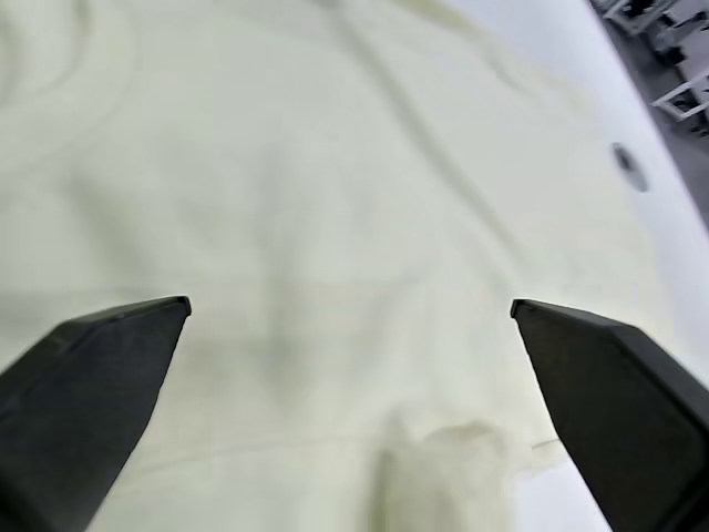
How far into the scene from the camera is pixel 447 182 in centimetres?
21.4

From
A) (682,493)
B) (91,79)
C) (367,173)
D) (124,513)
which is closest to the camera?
(682,493)

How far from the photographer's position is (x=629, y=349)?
0.061 metres

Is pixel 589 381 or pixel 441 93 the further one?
pixel 441 93

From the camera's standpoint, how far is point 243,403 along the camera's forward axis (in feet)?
0.417

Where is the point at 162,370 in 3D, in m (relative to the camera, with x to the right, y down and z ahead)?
(-0.051, 0.023, 0.090)

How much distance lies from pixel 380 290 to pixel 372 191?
0.058 m

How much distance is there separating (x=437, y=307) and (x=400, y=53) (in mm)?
177

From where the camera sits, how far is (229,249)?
0.146m

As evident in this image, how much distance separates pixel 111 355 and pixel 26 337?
6.7cm

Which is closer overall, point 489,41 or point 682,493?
point 682,493

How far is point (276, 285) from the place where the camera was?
0.148 meters

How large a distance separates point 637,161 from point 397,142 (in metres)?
0.336

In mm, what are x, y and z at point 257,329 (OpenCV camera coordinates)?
(-39, 18, 137)

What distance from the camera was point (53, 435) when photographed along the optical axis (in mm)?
54

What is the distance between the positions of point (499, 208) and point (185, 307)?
20.7cm

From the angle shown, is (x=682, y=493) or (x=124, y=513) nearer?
(x=682, y=493)

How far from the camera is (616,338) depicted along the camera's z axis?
0.064 m

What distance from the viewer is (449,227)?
203 mm

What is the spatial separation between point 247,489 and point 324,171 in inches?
5.66

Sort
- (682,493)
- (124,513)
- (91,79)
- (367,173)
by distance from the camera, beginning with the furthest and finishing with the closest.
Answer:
(367,173), (91,79), (124,513), (682,493)

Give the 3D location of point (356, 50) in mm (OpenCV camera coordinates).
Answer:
(2, -148, 212)

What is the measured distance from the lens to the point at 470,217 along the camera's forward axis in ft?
0.703
